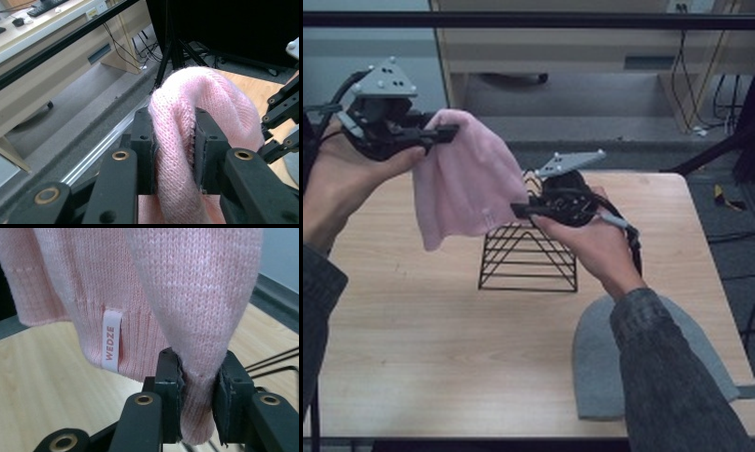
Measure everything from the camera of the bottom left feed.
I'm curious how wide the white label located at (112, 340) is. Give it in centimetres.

1.2

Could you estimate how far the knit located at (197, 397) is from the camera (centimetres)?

9.2

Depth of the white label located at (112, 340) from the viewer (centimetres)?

15.1

